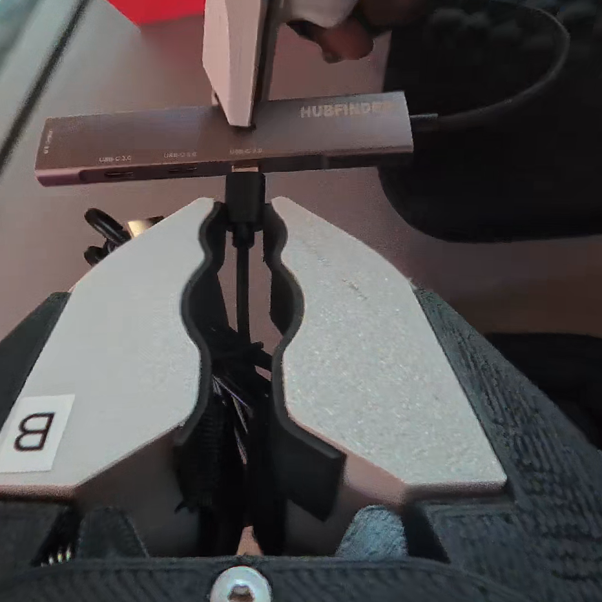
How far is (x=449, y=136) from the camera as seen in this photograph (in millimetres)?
199

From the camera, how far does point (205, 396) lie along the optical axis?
0.076 meters

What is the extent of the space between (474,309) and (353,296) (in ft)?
0.351

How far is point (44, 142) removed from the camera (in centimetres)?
14.1

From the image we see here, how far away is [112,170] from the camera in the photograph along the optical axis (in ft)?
0.462

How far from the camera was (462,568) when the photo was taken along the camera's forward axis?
0.200ft

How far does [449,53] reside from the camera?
0.214 m

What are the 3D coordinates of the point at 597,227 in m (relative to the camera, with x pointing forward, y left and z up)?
(0.174, -0.092, 0.025)

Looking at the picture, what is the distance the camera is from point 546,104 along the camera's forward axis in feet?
0.601

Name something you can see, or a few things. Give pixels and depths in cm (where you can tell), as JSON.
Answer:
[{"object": "black usb-c cable plug", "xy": [243, 194]}, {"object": "black bumpy cushion", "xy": [599, 26], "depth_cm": 18.4}, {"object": "table", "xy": [498, 261], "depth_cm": 19.1}, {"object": "flat grey hub", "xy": [163, 143], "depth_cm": 14.1}]

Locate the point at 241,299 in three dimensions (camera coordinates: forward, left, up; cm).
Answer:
(14.4, 1.8, 0.1)

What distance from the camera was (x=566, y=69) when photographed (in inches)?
7.25
